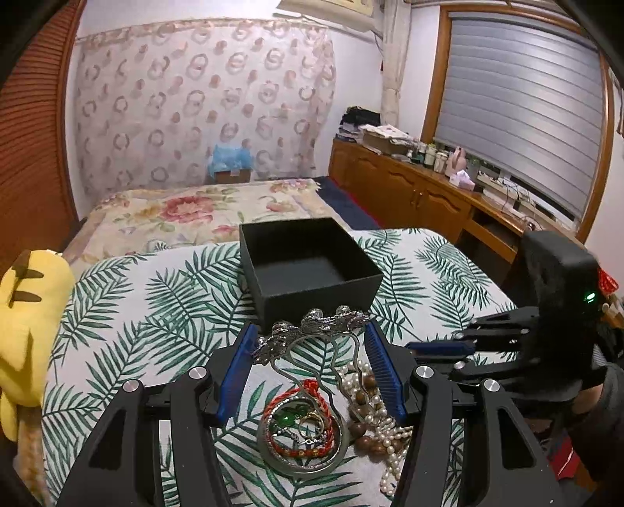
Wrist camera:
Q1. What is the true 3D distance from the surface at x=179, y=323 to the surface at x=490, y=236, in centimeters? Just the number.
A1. 136.0

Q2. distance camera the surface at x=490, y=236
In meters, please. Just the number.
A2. 1.009

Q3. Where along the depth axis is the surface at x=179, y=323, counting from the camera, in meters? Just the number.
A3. 0.219

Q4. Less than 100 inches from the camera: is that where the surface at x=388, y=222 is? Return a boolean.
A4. True

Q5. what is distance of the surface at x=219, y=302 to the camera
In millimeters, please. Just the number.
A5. 252

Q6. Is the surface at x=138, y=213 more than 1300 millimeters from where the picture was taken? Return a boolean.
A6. False

